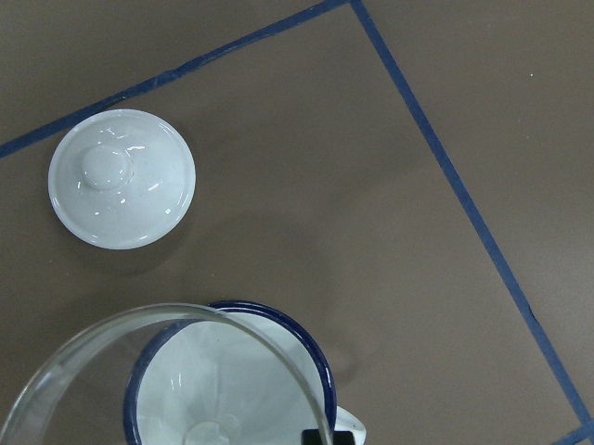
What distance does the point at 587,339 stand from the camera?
0.339 metres

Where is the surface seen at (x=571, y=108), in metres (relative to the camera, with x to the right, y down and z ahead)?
(0.230, -0.097, 0.359)

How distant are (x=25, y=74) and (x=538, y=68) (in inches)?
16.45

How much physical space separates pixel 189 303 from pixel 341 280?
117 mm

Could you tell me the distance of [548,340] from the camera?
1.108 ft

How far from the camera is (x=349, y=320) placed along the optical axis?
0.331 meters

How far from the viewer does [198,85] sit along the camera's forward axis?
0.345 m

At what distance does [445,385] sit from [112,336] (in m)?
0.241

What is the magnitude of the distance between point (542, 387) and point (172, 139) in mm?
344

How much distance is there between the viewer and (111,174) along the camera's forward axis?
1.032 feet

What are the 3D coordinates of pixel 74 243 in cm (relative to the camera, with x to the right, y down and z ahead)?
(-16.8, 1.4, 32.6)

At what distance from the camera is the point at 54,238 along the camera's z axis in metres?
0.325

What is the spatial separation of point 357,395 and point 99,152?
26.3 centimetres

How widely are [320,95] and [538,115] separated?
0.598 ft

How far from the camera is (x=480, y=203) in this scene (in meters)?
0.346

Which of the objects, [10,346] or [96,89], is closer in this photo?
[10,346]

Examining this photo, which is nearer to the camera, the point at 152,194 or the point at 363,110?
the point at 152,194

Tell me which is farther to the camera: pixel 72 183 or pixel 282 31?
pixel 282 31

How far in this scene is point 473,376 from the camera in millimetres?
331

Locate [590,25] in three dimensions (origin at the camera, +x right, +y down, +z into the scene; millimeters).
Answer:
(253, -171, 368)

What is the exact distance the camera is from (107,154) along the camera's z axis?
31.5 centimetres
